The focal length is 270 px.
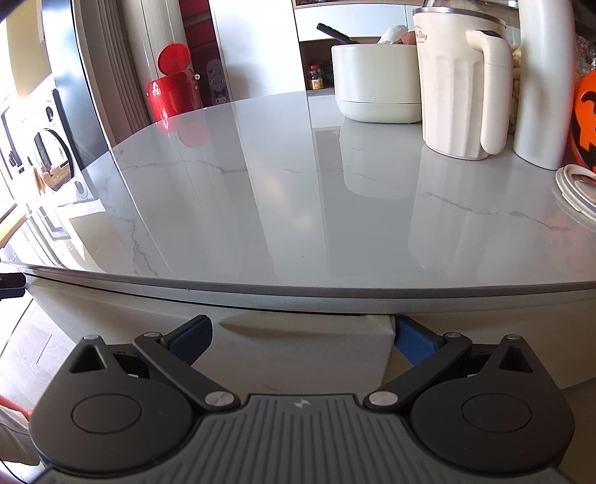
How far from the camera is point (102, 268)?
16.5 cm

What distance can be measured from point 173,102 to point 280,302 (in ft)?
4.354

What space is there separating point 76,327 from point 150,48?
157.4cm

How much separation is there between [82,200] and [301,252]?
0.342 m

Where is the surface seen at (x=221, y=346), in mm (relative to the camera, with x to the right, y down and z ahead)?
(-42, 51, 135)

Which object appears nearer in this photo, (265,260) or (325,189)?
(265,260)

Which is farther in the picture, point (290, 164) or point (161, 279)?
point (290, 164)

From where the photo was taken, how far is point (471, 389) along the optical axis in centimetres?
5.2

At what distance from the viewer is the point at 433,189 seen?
0.591 ft

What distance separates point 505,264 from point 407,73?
235 millimetres

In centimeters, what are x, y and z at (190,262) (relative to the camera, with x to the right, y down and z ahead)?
(-6.5, 0.8, 15.6)

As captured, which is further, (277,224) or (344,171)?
(344,171)

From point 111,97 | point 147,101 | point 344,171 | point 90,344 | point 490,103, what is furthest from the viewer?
point 147,101

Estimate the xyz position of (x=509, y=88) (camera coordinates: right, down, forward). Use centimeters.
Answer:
(14.0, -10.8, 12.4)

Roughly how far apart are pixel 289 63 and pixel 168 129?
3.390 feet

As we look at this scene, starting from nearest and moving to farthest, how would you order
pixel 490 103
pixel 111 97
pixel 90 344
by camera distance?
pixel 90 344
pixel 490 103
pixel 111 97

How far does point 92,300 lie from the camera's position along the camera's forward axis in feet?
0.530

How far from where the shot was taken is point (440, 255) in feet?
0.434

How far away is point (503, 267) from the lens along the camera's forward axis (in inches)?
4.63

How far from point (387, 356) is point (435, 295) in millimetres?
36

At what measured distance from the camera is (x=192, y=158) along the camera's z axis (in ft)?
0.997

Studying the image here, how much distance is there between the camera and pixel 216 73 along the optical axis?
4.661 ft

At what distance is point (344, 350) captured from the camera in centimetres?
12.1
